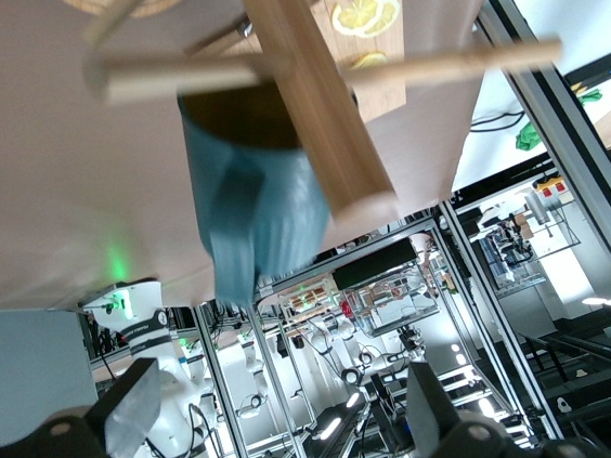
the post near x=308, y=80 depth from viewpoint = 6.0 inches
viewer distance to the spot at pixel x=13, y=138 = 18.5 inches
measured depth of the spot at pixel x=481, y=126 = 40.4 inches
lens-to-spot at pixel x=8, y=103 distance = 16.7 inches
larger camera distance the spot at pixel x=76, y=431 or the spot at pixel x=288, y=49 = the spot at pixel x=288, y=49
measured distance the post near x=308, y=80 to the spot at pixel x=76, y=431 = 5.1 inches
